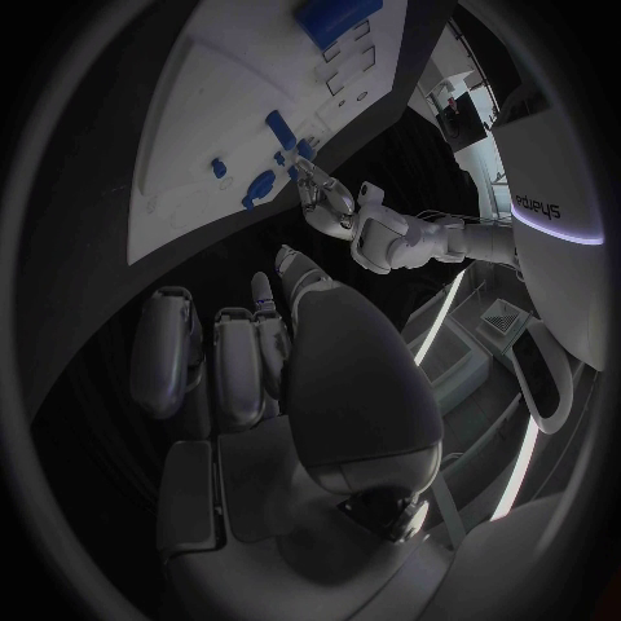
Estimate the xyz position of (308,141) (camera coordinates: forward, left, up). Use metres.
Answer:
(0.268, -0.004, 0.252)

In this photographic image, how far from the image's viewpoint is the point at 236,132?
0.421 feet

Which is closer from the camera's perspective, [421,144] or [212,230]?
[212,230]

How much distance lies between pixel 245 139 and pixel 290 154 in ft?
0.55

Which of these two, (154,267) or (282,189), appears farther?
(282,189)

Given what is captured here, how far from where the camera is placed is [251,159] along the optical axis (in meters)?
0.20

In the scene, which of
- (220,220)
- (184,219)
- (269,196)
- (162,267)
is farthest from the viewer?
(269,196)

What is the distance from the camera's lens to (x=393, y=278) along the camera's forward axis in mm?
1172

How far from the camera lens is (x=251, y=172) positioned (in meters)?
0.25

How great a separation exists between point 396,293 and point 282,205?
99.9cm

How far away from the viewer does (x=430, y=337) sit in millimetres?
1501

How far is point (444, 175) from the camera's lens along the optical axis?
1.03 metres

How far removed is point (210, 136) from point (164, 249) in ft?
0.62

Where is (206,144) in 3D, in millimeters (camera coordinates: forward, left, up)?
(113, 89, 118)

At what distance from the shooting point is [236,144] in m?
0.14

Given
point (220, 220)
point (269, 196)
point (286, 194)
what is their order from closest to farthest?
point (220, 220) < point (269, 196) < point (286, 194)

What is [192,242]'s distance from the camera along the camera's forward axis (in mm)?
292

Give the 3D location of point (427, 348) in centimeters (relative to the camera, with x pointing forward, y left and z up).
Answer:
(146.1, -120.0, -30.9)

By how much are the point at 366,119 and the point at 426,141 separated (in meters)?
1.26

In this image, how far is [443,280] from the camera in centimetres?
119.2

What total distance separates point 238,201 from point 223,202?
0.163 feet

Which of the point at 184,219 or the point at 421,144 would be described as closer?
the point at 184,219

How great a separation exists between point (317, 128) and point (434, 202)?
140.2 cm
